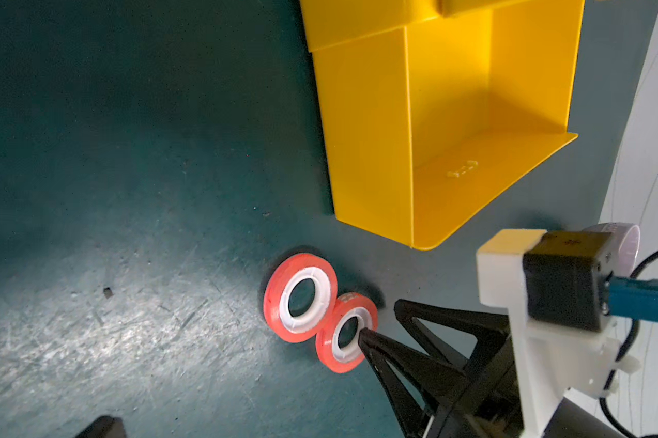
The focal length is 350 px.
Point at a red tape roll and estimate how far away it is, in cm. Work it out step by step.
Position in the image: (353, 305)
Opposite edges: (330, 369), (363, 295)
Size in the image = sqrt((363 - 330)^2 + (369 - 295)^2) = 81 px
Actual size: about 5.2 cm
Distance from the camera = focal length * actual size / size in the image = 350 * 5.2 / 81 = 22.5 cm
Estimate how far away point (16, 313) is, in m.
0.130
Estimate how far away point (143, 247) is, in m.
0.152
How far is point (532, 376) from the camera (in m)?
0.141
